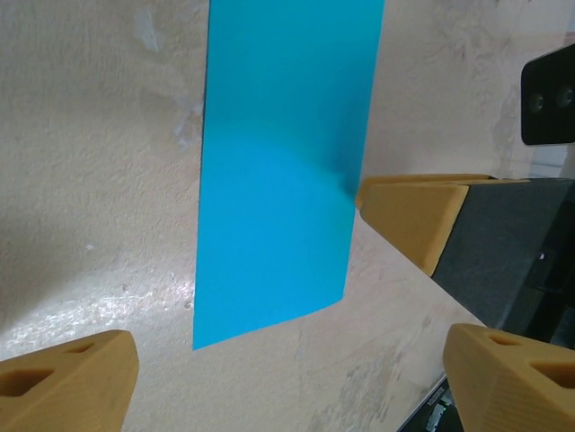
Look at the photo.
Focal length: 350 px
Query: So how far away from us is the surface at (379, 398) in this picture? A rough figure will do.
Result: 32cm.
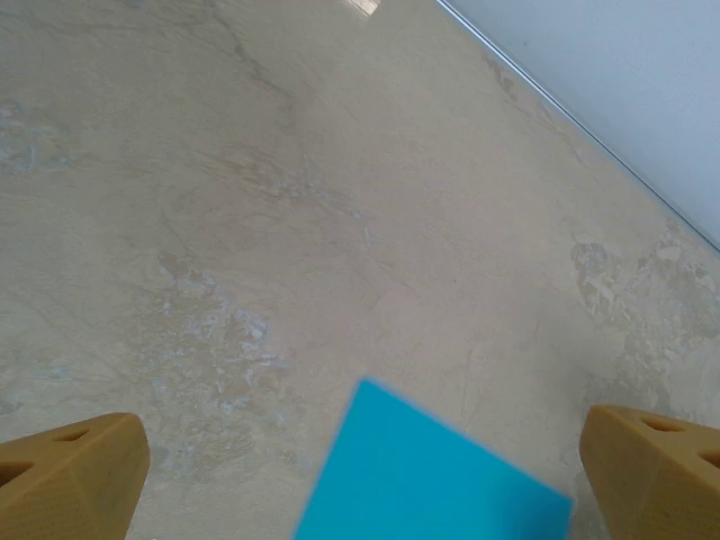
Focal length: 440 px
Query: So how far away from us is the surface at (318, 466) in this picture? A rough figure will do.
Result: 24cm.
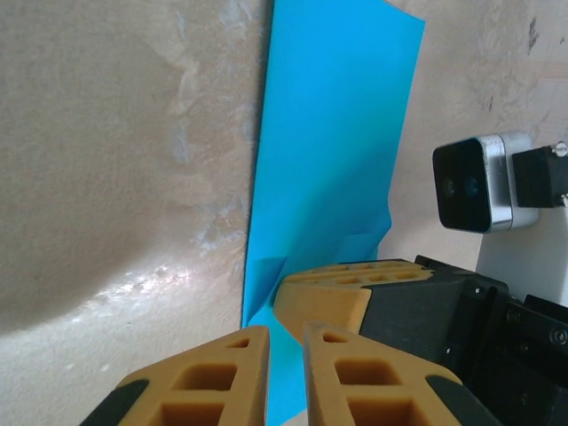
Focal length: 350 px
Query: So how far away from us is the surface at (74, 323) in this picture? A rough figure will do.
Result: 9cm.
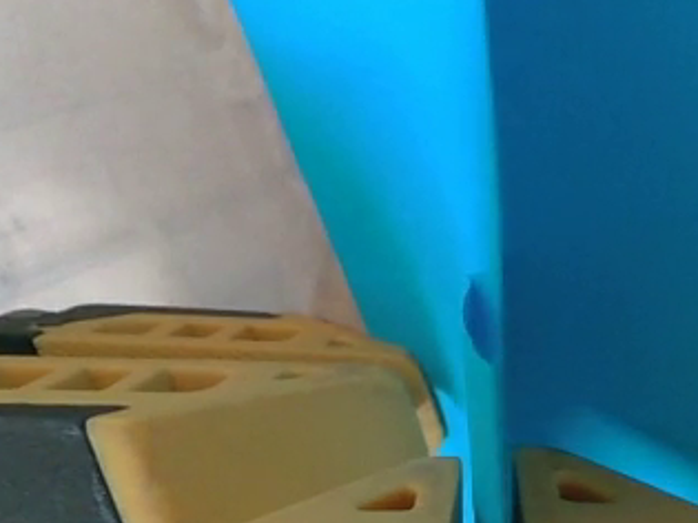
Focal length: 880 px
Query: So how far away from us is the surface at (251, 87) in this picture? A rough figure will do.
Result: 15cm.
